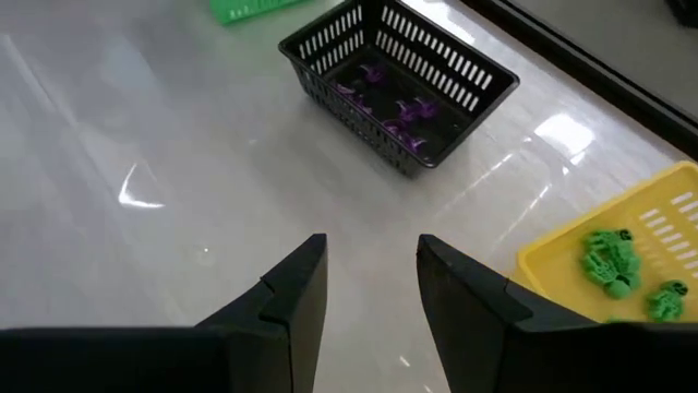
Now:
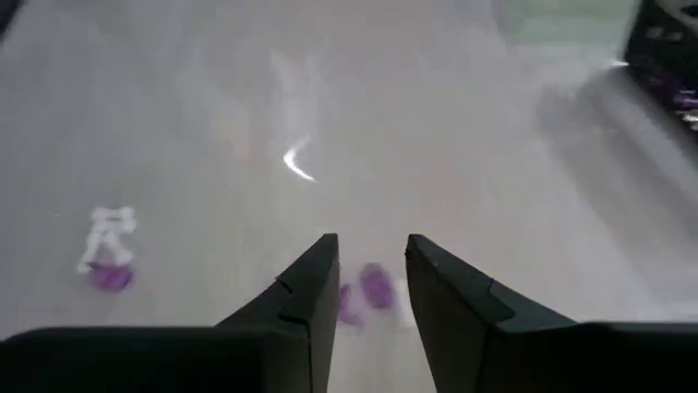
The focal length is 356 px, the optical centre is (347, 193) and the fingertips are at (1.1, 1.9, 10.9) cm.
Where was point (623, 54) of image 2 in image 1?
[303, 87]
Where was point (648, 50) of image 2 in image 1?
[319, 78]
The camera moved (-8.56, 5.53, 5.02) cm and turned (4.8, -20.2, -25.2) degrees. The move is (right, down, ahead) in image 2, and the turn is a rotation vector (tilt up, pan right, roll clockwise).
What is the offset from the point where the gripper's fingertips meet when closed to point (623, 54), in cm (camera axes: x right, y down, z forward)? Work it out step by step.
Same point in image 1: (303, 87)
Lens distortion: small
Corrected for the turn = (303, 87) rotated by (-4.8, 20.2, 25.2) degrees = (470, 134)
Parallax in x = 470 - 623 = -153 px
Pixels from centre = 470 - 347 = 123 px
Depth = (focal length * move right - pixels from centre * move ahead) / parallax = (356 * (-8.56) - 123 * 5.02) / (-153) = (-3047.36 - 617.46) / (-153) = -3664.82 / (-153) = 24.0 cm
Right of the camera ≈ 18.9 cm
Down from the camera ≈ -9.5 cm
Offset = (right, down, depth) - fingertips = (18.9, -9.5, 24.0) - (1.1, 1.9, 10.9) = (17.8, -11.4, 13.1) cm
Between the fingers? no
